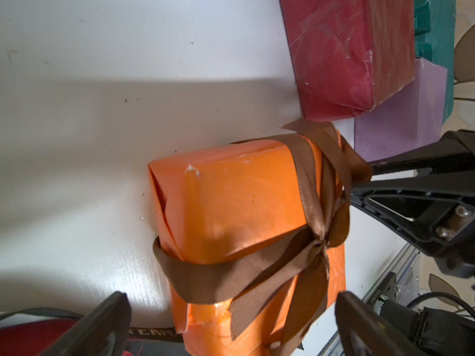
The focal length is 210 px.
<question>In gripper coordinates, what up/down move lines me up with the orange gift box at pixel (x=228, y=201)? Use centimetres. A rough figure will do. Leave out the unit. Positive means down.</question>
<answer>-3</answer>
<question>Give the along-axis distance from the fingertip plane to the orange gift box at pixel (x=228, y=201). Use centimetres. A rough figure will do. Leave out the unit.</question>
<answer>3</answer>
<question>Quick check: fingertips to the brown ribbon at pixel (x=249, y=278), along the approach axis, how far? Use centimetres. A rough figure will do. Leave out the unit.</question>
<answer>2</answer>
